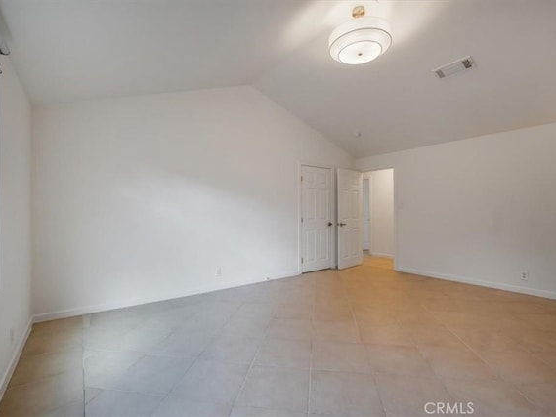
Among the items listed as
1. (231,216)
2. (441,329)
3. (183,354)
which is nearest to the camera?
(183,354)

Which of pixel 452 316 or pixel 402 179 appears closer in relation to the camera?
pixel 452 316

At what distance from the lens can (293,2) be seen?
2.14 m

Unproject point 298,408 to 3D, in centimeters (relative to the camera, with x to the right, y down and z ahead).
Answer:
(12, 119, 156)

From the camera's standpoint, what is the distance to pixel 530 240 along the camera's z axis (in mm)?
3548

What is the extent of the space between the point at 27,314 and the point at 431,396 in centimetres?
353

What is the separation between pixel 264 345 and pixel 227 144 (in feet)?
9.15

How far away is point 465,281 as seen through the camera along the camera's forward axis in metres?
4.12

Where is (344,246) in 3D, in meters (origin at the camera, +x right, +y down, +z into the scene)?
(1.33, 0.76, 5.24)

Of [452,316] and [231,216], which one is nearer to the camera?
[452,316]

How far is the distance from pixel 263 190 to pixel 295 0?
2598mm

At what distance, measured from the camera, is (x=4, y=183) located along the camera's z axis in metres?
1.87

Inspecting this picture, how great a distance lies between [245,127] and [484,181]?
3.71 meters

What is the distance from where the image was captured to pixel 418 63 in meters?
2.94

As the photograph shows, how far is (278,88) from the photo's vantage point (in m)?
3.97

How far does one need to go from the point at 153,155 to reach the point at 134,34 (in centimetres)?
157

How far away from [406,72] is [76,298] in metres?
4.60

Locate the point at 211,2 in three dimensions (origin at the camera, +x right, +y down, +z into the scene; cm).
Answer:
(-48, -149, 189)

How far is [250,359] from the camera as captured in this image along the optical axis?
2064 mm

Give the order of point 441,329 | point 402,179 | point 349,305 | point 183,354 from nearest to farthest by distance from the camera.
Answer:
point 183,354, point 441,329, point 349,305, point 402,179

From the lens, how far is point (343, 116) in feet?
14.1

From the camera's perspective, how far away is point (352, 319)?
2791 mm

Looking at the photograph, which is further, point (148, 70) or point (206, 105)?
point (206, 105)
